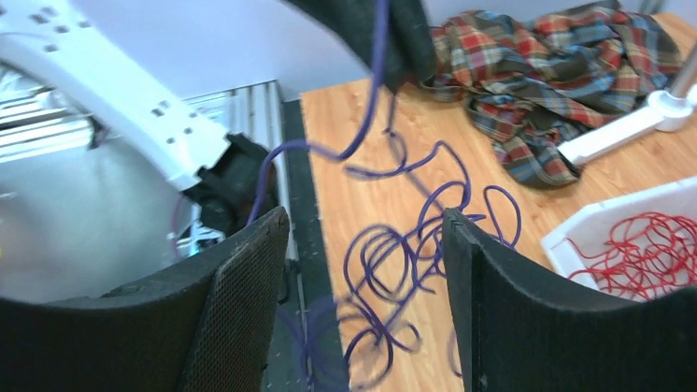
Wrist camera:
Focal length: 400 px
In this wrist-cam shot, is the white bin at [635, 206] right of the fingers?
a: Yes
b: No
a
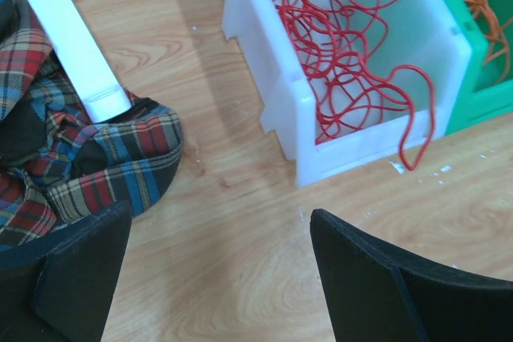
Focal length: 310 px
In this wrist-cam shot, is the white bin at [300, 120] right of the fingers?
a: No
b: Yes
b
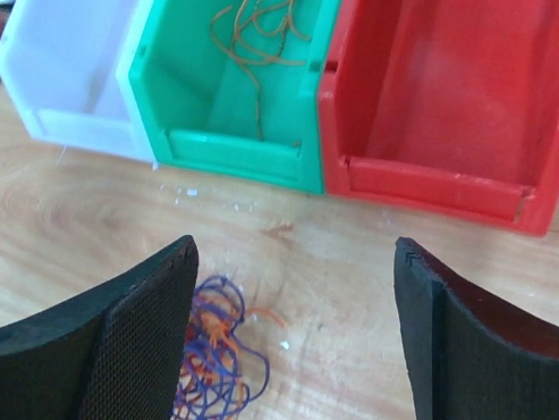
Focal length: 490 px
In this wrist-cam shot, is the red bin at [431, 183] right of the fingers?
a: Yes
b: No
a
